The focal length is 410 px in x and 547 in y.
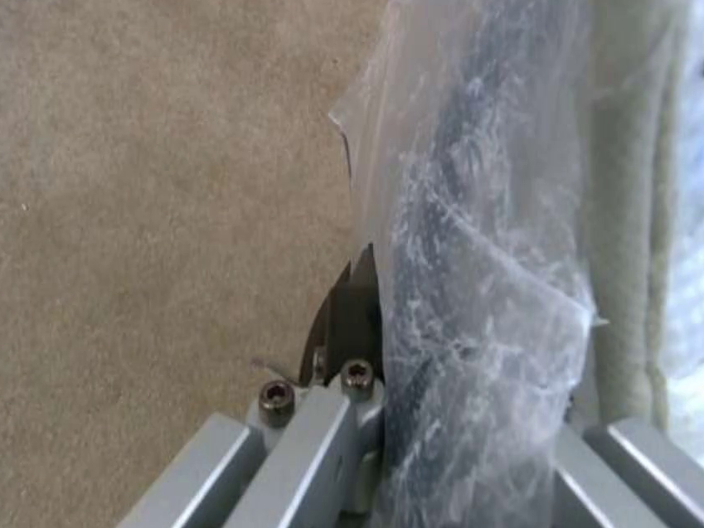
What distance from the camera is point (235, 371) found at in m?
0.392

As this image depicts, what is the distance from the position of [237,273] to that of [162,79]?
0.217 metres

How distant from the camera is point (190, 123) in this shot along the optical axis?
0.481 metres

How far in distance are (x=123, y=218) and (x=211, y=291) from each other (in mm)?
110

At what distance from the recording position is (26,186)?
1.339 feet

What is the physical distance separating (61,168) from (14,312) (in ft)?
0.409

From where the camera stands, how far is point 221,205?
0.452 m

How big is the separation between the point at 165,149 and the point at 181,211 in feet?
0.216

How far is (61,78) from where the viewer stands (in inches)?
18.18

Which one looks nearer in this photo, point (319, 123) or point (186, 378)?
point (186, 378)

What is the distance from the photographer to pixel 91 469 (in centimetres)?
33.4

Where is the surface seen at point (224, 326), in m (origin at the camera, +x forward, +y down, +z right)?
(0.405, 0.047, -0.129)

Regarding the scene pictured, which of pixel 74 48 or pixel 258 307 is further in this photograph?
pixel 74 48

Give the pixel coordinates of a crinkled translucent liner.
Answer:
(481, 293)

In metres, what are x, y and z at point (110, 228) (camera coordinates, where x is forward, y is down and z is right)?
(0.413, -0.027, -0.249)

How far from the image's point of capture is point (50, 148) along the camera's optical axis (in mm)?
429

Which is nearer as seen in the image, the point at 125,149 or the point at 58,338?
the point at 58,338

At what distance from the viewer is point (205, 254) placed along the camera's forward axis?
0.427 meters
